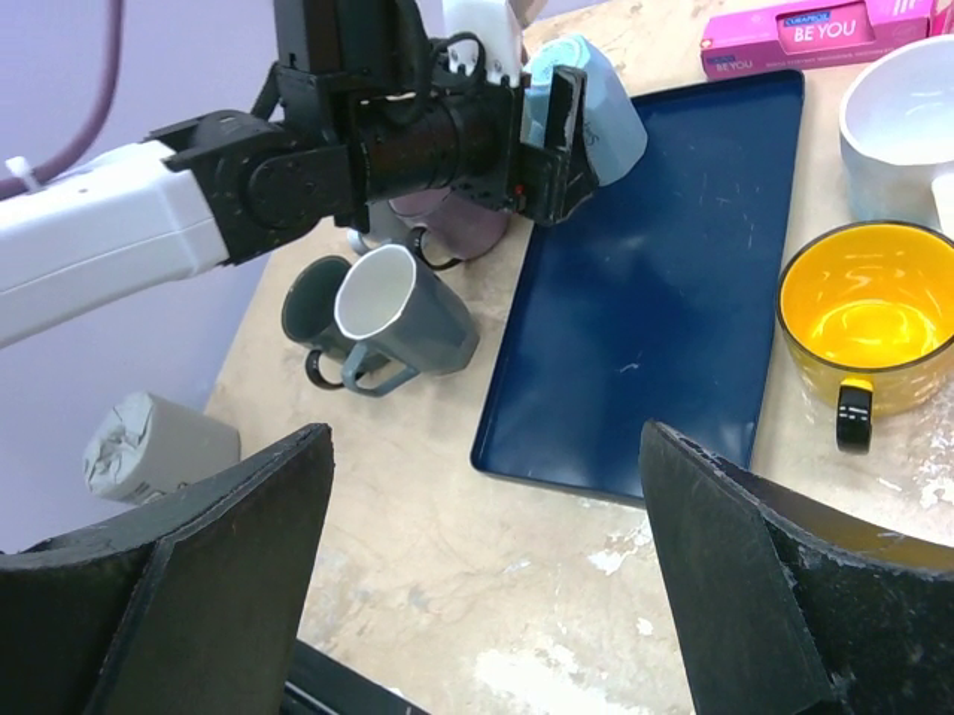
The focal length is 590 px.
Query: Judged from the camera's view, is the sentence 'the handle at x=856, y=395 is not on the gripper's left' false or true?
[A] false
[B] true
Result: B
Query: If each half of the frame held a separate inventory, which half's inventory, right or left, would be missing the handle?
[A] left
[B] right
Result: A
